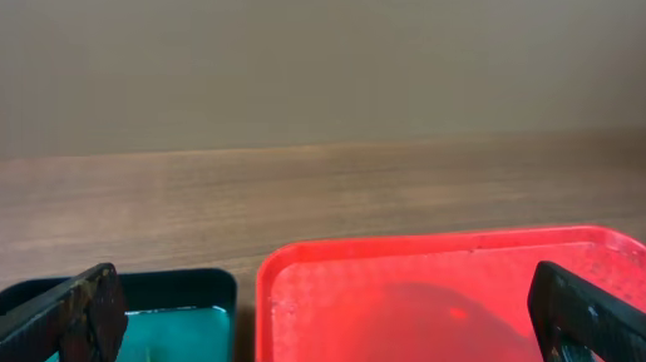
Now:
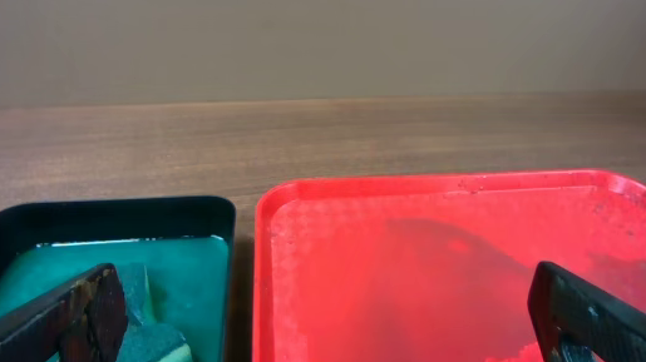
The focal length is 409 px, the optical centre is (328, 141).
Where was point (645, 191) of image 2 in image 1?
[641, 249]
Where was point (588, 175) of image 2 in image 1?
[586, 231]
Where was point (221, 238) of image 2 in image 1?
[223, 310]
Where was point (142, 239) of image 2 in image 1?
[143, 312]
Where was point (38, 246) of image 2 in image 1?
hidden
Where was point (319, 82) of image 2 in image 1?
[318, 128]
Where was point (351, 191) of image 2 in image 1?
[351, 252]
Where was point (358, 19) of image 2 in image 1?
[356, 68]
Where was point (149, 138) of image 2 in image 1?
[150, 192]
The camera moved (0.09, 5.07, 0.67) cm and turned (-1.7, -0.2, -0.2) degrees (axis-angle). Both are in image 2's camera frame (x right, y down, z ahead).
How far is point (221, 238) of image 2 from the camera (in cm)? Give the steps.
Match in image 1: (223, 310)
Lens distortion: small
Without the rotation = (223, 310) rotated by (1.7, 0.2, 0.2) degrees = (225, 295)
Parallax in y = 295 − 238 = 57 px
Pixels from centre = 295 − 141 = 154 px
Depth = (focal length × move down − pixels from centre × move ahead) / parallax = (409 × 5.07 − 154 × 0.67) / 57 = (2073.63 − 103.18) / 57 = 1970.45 / 57 = 34.6 cm
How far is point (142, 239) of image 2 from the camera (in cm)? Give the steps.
Match in image 1: (143, 312)
Lens distortion: small
Without the rotation = (143, 312) rotated by (1.7, 0.2, 0.2) degrees = (146, 297)
Parallax in y = 297 − 239 = 58 px
Pixels from centre = 297 − 141 = 156 px
Depth = (focal length × move down − pixels from centre × move ahead) / parallax = (409 × 5.07 − 156 × 0.67) / 58 = (2073.63 − 104.52) / 58 = 1969.11 / 58 = 34.0 cm
